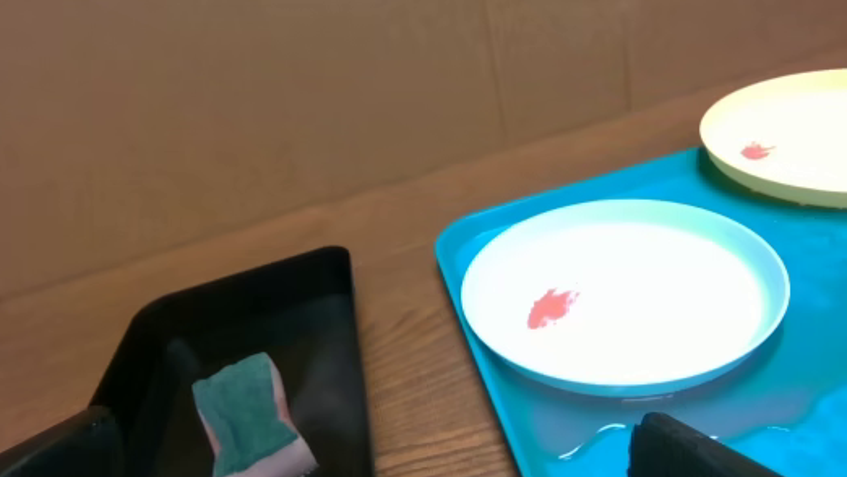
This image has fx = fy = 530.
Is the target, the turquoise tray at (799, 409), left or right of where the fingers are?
right
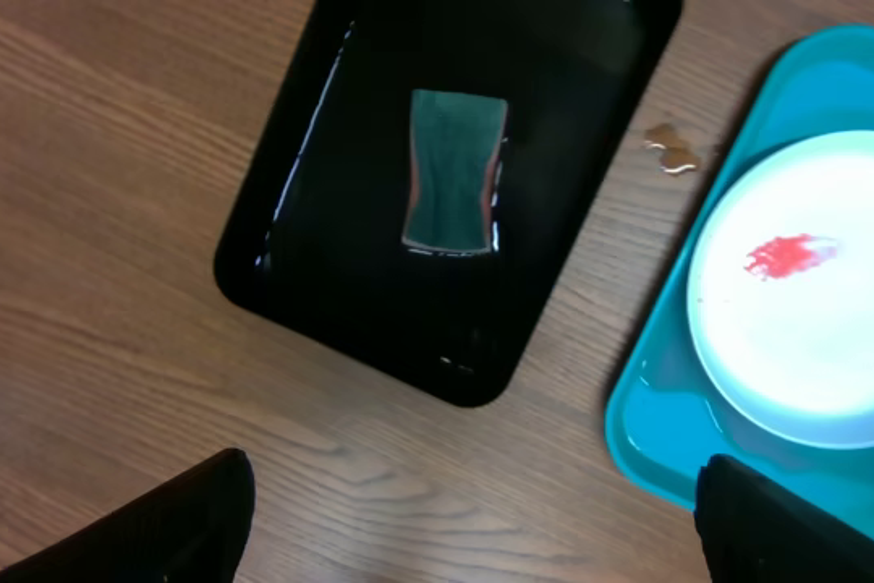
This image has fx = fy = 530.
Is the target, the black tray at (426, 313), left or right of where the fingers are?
left
